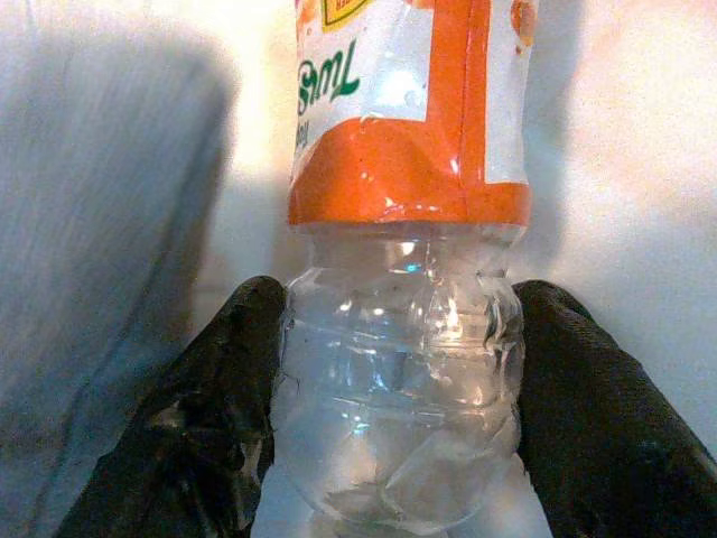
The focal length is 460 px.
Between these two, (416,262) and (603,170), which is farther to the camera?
(603,170)

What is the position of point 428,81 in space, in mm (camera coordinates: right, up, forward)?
(11, 28, 68)

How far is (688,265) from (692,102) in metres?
0.03

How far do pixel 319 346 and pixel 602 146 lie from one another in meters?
0.07

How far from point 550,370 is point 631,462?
0.02 metres

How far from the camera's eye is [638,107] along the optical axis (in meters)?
0.09

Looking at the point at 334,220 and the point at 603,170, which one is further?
the point at 603,170

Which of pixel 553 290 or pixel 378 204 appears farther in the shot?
pixel 553 290

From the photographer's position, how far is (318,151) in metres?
0.07

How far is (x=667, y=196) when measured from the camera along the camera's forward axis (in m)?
0.09

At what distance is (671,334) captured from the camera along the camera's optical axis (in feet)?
0.28

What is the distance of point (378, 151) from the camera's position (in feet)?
0.23

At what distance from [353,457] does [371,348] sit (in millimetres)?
19

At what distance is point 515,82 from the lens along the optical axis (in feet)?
0.24

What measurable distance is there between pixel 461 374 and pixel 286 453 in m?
0.04

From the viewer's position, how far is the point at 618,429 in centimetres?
6.1

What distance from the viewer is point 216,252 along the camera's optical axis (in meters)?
0.11

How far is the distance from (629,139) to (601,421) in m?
0.06

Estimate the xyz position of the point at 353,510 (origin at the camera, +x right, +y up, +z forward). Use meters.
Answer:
(-0.001, -0.043, 0.079)

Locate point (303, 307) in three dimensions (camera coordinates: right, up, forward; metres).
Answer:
(-0.010, -0.008, 0.085)

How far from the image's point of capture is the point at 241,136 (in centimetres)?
11.0
